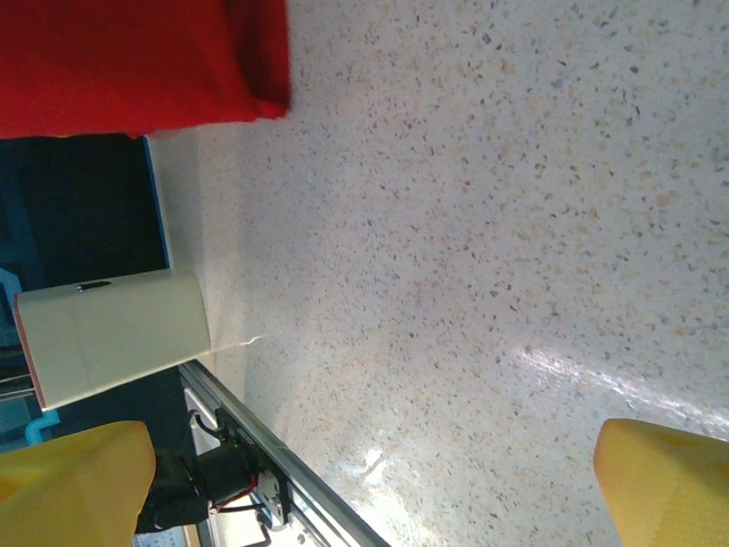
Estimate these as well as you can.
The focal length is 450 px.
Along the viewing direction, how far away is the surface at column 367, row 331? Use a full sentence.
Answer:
The estimated depth of the surface at column 367, row 331 from the camera is 30.7 centimetres.
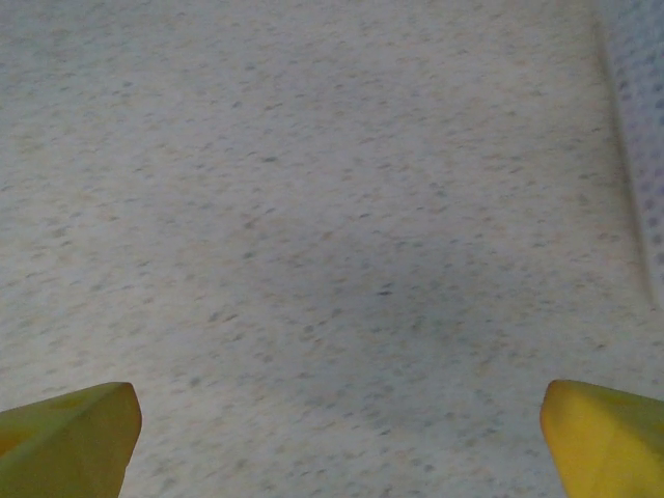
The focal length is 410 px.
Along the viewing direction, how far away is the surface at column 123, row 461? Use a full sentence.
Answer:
The estimated depth of the surface at column 123, row 461 from the camera is 8.9 centimetres.
